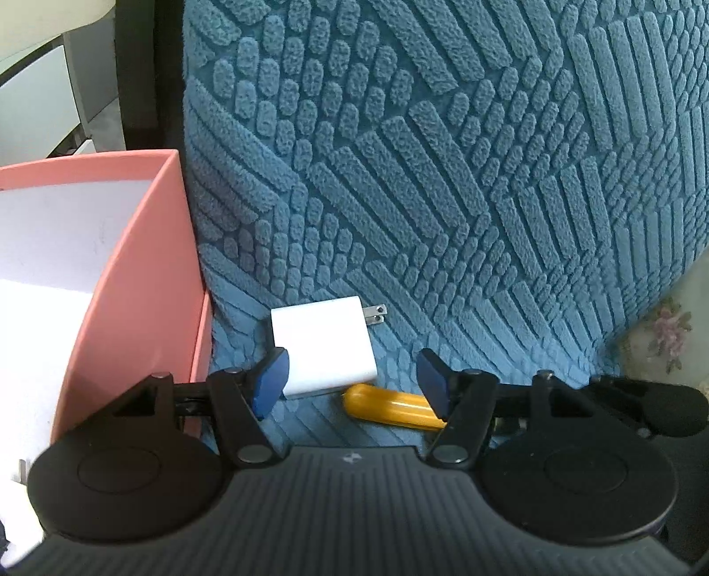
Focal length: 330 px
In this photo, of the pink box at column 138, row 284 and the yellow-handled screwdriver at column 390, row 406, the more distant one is the yellow-handled screwdriver.
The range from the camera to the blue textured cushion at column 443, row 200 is 142 millimetres.
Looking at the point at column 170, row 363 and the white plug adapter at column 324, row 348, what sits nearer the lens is the point at column 170, row 363.
